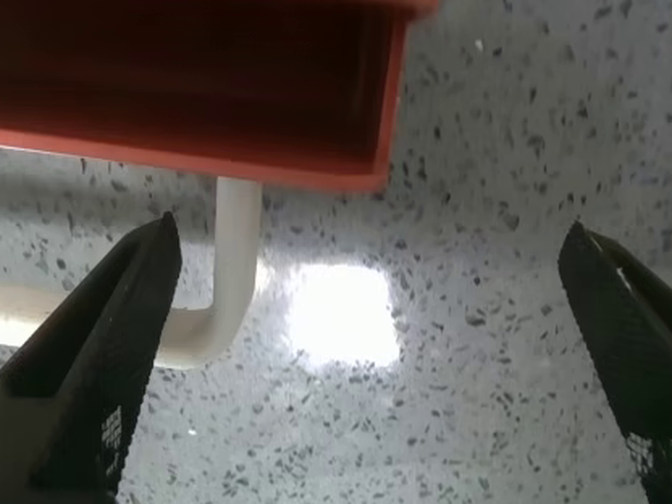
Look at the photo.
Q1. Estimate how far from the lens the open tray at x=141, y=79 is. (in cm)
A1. The open tray at x=141, y=79 sits about 13.8 cm away.

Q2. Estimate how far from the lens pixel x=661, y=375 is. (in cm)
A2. Pixel x=661, y=375 sits about 8.6 cm away.

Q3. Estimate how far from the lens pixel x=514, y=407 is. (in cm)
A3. Pixel x=514, y=407 sits about 16.4 cm away.

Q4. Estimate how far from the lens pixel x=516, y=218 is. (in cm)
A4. Pixel x=516, y=218 sits about 14.4 cm away.

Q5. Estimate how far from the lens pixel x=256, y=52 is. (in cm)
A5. Pixel x=256, y=52 sits about 13.3 cm away.

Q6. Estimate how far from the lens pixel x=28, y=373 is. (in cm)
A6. Pixel x=28, y=373 sits about 7.6 cm away.

